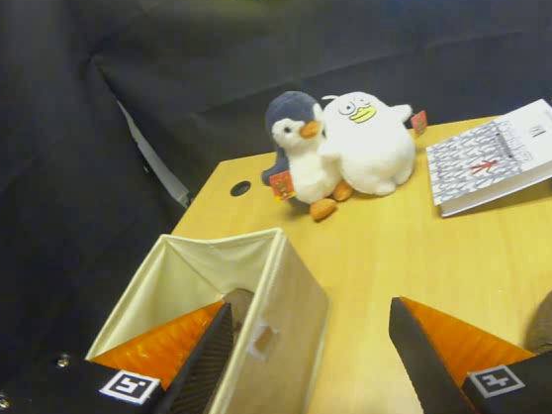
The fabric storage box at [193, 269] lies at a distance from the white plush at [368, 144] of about 35.3 cm.
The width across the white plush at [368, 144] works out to 15.5 cm.
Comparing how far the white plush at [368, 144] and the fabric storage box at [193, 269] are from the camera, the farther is the white plush.
